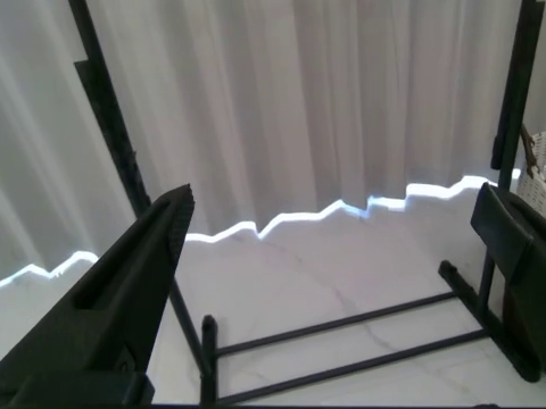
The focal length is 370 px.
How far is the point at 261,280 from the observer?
3.905ft

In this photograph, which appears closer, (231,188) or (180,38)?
(180,38)

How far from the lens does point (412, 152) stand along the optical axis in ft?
4.487

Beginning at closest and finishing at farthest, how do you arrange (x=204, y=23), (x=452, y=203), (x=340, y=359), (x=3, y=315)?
(x=340, y=359), (x=204, y=23), (x=3, y=315), (x=452, y=203)

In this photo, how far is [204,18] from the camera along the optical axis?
3.405 feet

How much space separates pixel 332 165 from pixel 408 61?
0.427 m

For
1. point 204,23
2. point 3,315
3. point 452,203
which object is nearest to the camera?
point 204,23

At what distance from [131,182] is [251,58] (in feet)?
2.229

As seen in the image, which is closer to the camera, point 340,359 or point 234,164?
point 340,359

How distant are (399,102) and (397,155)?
7.64 inches

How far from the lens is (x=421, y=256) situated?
1175mm

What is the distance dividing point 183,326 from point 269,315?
369mm

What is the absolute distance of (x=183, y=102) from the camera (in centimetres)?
114.4

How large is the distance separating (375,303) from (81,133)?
99.8cm

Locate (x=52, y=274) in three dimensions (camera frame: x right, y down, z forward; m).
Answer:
(-0.749, 0.241, 1.337)

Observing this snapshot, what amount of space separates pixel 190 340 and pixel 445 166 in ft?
3.785

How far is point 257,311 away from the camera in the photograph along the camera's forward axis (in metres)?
1.078

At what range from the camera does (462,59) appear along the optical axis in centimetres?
120.5

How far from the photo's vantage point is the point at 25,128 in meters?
1.130

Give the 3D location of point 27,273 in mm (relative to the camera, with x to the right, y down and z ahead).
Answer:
(-847, 240, 1364)

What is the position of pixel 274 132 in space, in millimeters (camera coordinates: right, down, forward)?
(11, -241, 1245)

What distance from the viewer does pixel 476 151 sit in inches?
55.36
